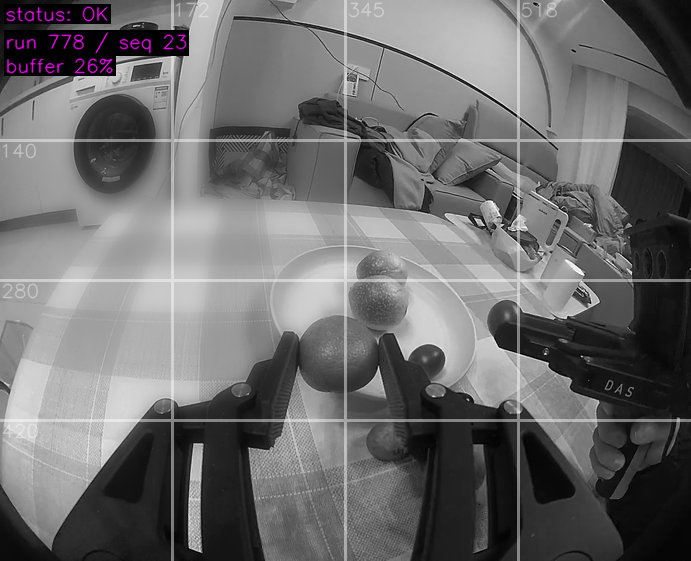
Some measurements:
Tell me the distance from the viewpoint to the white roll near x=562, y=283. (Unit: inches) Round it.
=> 23
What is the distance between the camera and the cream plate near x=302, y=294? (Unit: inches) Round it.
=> 12
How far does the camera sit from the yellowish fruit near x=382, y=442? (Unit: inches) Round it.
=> 6
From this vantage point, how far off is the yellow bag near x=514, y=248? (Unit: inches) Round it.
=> 29
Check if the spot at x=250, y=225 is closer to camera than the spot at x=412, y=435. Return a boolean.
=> False
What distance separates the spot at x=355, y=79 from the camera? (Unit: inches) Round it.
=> 60
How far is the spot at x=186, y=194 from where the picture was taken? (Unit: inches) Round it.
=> 50
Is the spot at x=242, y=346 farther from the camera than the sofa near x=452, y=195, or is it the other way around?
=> sofa near x=452, y=195
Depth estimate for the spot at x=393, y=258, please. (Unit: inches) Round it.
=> 12
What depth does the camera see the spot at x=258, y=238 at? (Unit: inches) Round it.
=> 16
